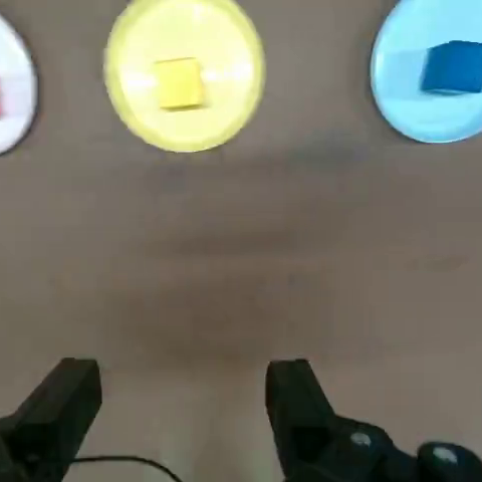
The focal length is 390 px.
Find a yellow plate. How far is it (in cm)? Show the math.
Pixel: (129, 84)
Opposite edges: (103, 76), (264, 76)
Size in pixels = 264 - 103 = 161 px
Real size ~ 19.2 cm
Depth = focal length * real size / size in pixels = 390 * 19.2 / 161 = 46.5 cm
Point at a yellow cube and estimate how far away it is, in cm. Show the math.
Pixel: (179, 82)
Opposite edges: (159, 86), (202, 82)
Size in pixels = sqrt((202 - 159)**2 + (86 - 82)**2) = 43 px
Real size ~ 4.9 cm
Depth = focal length * real size / size in pixels = 390 * 4.9 / 43 = 44.4 cm
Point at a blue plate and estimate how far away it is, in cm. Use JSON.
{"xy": [401, 100], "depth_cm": 48.0}
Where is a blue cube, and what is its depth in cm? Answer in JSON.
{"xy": [458, 67], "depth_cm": 43.1}
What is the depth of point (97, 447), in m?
0.662
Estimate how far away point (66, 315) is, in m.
0.582
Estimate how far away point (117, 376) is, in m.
0.616
